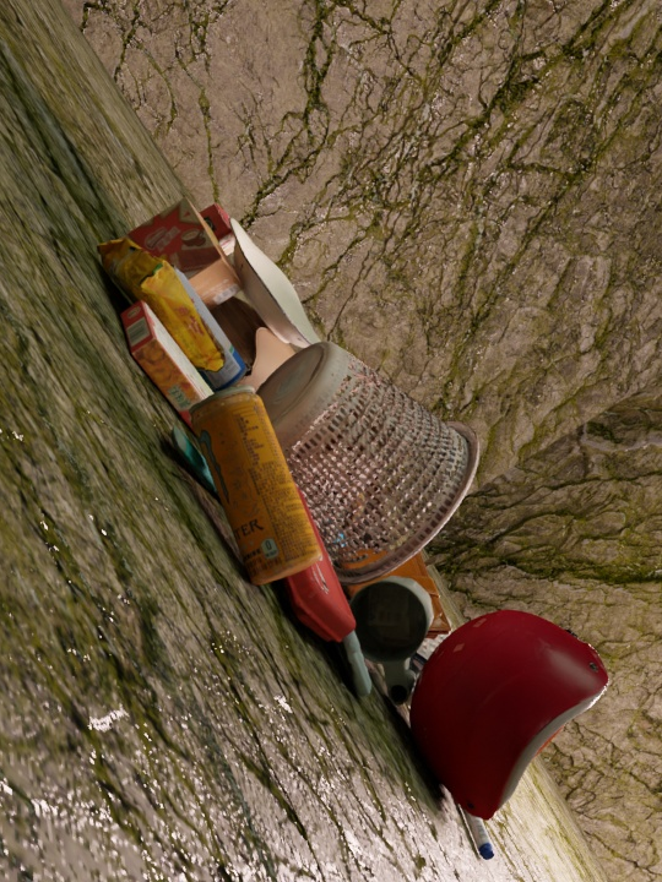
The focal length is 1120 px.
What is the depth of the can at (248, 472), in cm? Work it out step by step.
Endpoints: (220, 392), (288, 576)
Real size ≈ 15.1 cm
Size in the image = sqrt((288 - 220)^2 + (576 - 392)^2) = 196 px
Depth = focal length * real size / size in the image = 1120 * 15.1 / 196 = 86.3 cm
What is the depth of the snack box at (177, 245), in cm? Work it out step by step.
Endpoints: (154, 215), (234, 295)
Real size ≈ 12.3 cm
Size in the image = sqrt((234 - 154)^2 + (295 - 215)^2) = 113 px
Depth = focal length * real size / size in the image = 1120 * 12.3 / 113 = 121.9 cm
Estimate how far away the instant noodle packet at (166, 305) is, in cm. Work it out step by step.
Endpoints: (108, 241), (224, 364)
Real size ≈ 15.6 cm
Size in the image = sqrt((224 - 108)^2 + (364 - 241)^2) = 169 px
Depth = focal length * real size / size in the image = 1120 * 15.6 / 169 = 103.4 cm
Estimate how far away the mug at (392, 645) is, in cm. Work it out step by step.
Endpoints: (385, 577), (406, 702)
Real size ≈ 13.1 cm
Size in the image = sqrt((406 - 385)^2 + (702 - 577)^2) = 127 px
Depth = focal length * real size / size in the image = 1120 * 13.1 / 127 = 115.5 cm
